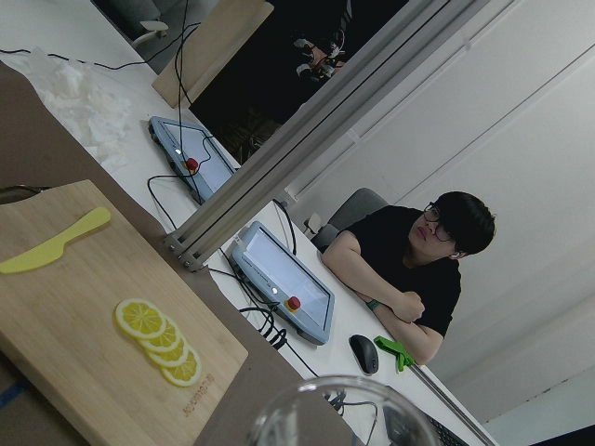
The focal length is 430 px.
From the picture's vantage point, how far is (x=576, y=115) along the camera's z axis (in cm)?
215.1

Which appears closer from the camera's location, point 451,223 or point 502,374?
point 451,223

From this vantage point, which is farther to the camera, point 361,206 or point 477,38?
point 477,38

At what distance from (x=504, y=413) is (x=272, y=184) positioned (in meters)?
2.030

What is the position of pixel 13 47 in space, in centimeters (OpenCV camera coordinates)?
(-57.3, -35.0, 85.9)

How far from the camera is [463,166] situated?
92.29 inches

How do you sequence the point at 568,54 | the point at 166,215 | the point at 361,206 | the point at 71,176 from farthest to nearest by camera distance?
the point at 568,54 > the point at 361,206 > the point at 166,215 > the point at 71,176

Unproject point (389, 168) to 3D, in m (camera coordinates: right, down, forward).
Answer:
(0.514, -0.301, 2.445)

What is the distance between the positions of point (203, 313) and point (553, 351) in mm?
2087

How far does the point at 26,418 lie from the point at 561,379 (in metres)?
2.224

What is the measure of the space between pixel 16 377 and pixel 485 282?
8.311ft

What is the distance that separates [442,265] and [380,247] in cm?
24.6

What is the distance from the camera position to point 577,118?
7.069ft

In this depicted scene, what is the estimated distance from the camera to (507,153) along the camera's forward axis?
227.7cm

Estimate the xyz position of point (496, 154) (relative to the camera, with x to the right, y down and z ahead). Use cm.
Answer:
(105.6, -35.7, 229.0)

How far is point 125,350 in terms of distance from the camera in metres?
0.456

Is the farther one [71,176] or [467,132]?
[467,132]

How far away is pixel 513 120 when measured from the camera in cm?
222.3

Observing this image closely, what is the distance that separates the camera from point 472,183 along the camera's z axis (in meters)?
2.363

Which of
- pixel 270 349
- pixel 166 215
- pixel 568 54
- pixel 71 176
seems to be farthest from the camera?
pixel 568 54

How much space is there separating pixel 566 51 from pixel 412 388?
1847 mm

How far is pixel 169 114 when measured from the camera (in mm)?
1193

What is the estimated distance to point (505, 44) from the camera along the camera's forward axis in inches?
83.89
